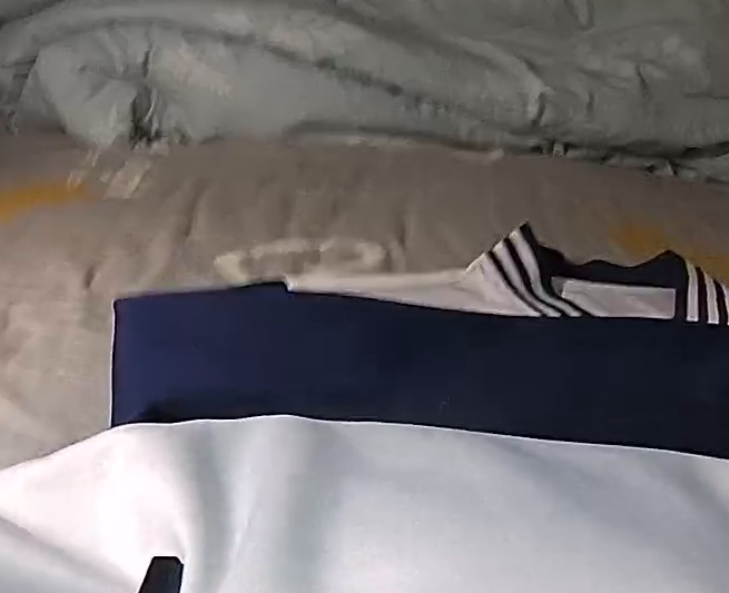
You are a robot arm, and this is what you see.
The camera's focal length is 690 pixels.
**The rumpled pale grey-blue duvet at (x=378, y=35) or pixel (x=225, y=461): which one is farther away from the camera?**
The rumpled pale grey-blue duvet at (x=378, y=35).

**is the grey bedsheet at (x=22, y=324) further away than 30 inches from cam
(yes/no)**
No.

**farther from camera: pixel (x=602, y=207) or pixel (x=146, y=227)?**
Pixel (x=602, y=207).

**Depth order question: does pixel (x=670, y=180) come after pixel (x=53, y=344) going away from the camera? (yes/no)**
Yes.

